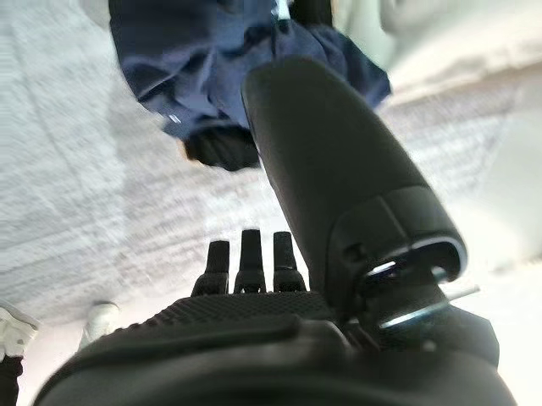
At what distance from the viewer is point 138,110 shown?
0.810m

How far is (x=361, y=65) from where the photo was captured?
1.337 ft
